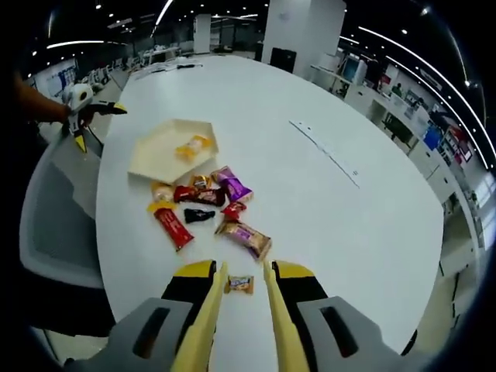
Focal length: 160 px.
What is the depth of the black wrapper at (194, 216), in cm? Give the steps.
Actual size ≈ 5.0 cm
Opposite edges: (184, 216), (214, 216)
Apparent size = 214 − 184 = 30 px
Distance from the camera = focal length × actual size ÷ apparent size = 160 × 5.0 ÷ 30 = 26.7 cm
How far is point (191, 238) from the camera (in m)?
0.230
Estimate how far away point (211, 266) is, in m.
0.093
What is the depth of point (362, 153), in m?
0.442
